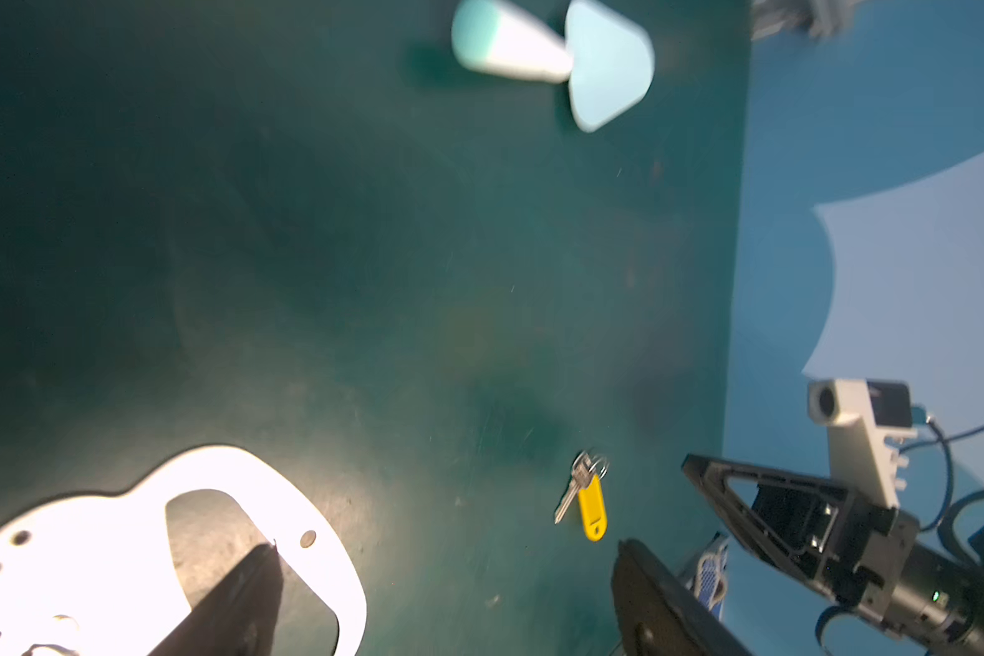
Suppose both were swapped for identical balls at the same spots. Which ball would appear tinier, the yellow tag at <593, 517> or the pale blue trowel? The yellow tag.
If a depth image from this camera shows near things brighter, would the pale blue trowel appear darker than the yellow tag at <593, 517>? No.
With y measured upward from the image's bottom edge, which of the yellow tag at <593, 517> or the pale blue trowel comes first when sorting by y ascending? The yellow tag.
